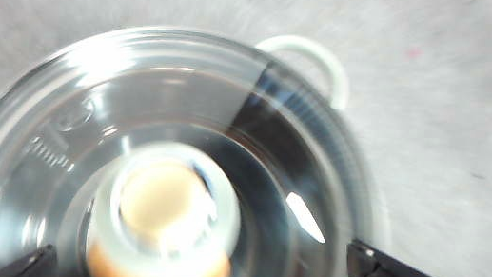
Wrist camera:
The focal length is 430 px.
the lid near 190,178 observed depth (cm) ... 19
